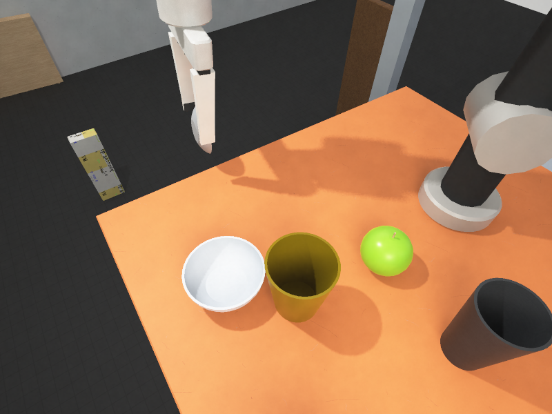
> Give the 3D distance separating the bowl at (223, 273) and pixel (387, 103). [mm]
547mm
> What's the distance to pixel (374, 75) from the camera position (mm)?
1804mm
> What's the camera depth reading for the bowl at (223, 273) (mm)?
464mm
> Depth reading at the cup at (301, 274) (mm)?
448mm
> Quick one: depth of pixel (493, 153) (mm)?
417mm
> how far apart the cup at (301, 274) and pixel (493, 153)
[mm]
289mm
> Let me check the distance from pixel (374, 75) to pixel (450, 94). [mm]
1048mm
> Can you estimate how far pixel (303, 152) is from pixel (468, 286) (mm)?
353mm
